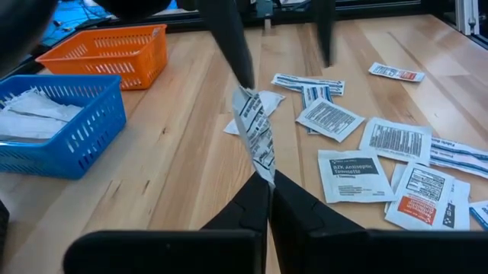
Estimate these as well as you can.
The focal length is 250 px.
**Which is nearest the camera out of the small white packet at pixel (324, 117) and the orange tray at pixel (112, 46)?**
The small white packet

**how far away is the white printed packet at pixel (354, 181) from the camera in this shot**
~20.6 centimeters

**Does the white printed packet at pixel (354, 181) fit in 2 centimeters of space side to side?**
Nope

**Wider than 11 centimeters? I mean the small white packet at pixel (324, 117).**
Nope

